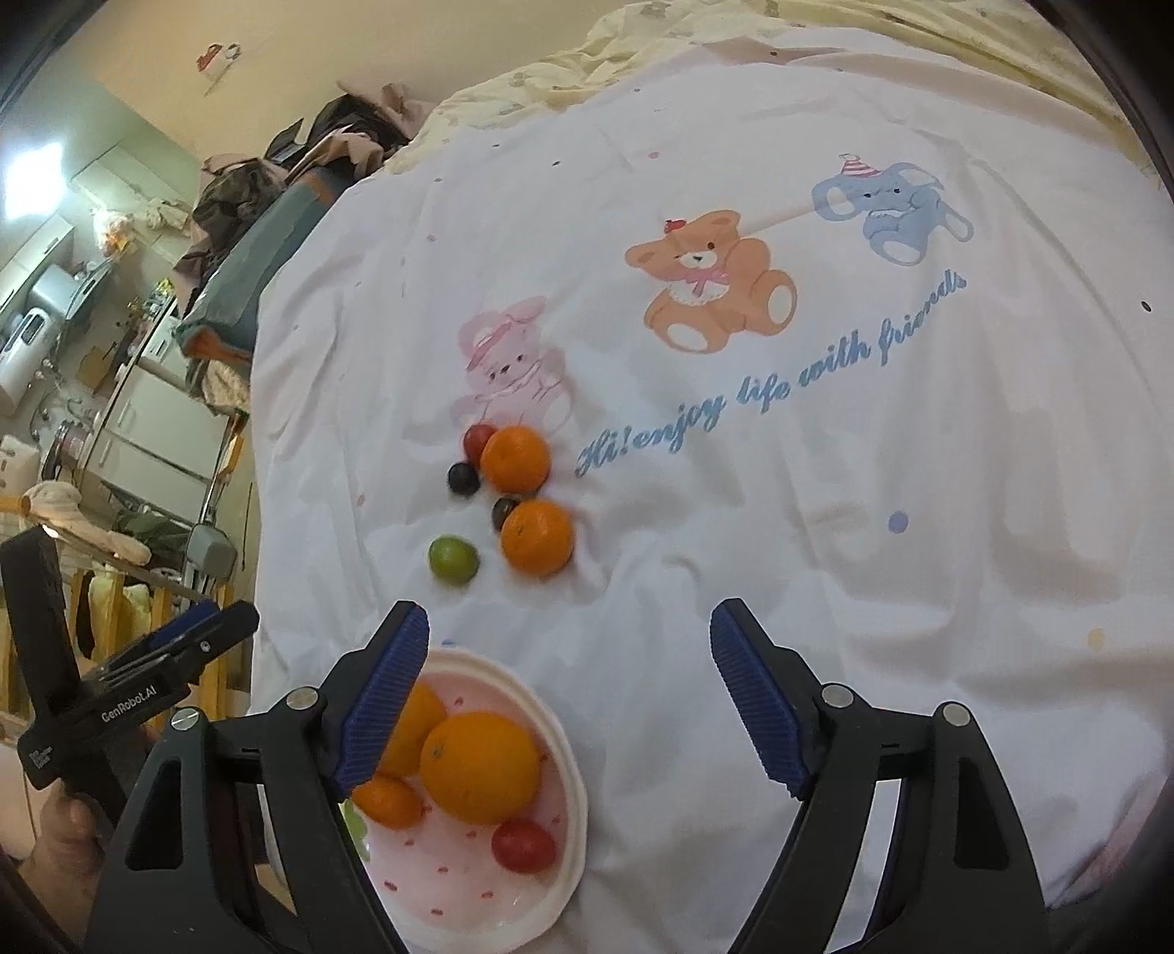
A grasp on the green fruit requires a jaw opening of about 3.5 cm.
The 3D distance between the pink-and-white plate at column 566, row 800 and the red tomato at column 523, row 846 comes to 3.4 cm.
